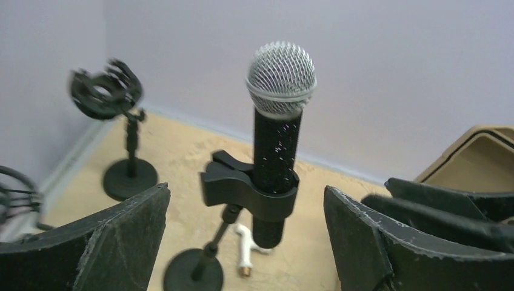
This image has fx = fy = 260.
How far forward along the approach axis does the microphone at (280, 79) sit relative to the gripper's fingertips (centimeters)?
Roughly 7.2 cm

Are you pointing at the microphone at (280, 79) closely enough that the miss is under 5 cm?
Yes

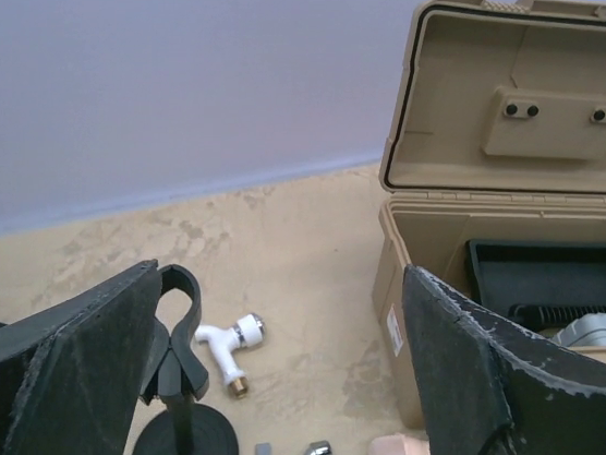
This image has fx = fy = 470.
How far forward along the approach axis does the stand at (189, 430) sit relative to the gripper's fingertips (centimeters)?
Roughly 5.1 cm

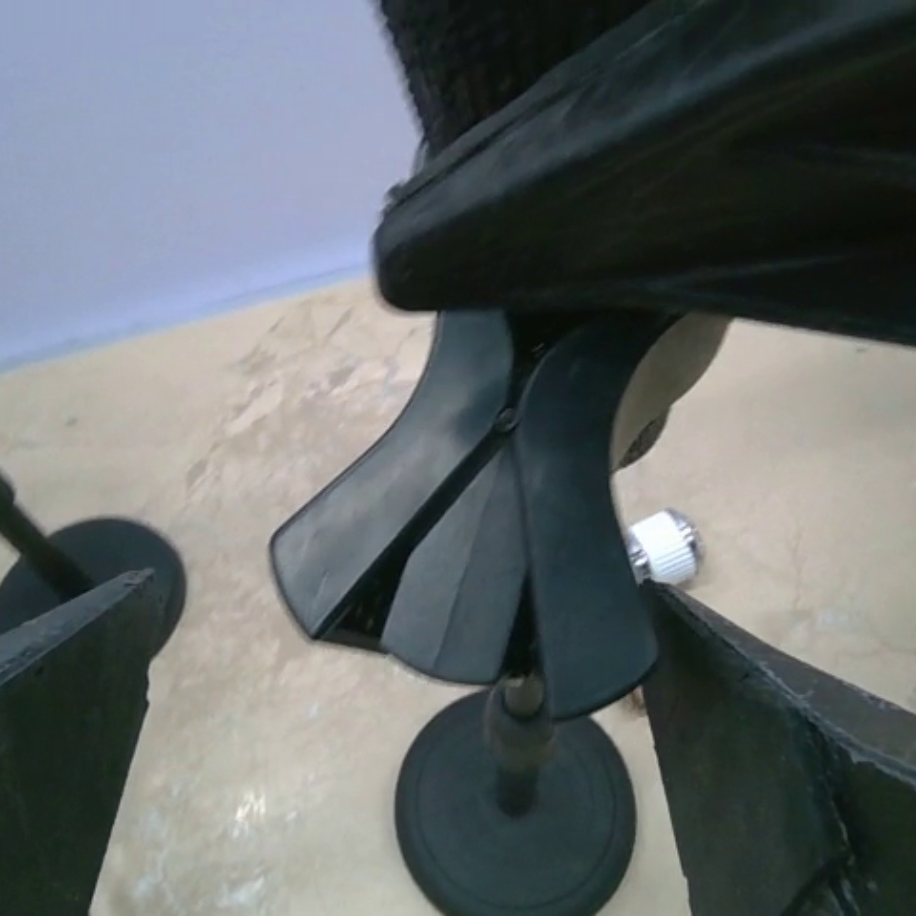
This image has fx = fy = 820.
How far forward along the approach axis does the tall round-based stand at (516, 806) sit relative to the gripper's fingertips (centimeters)?
Roughly 4.6 cm

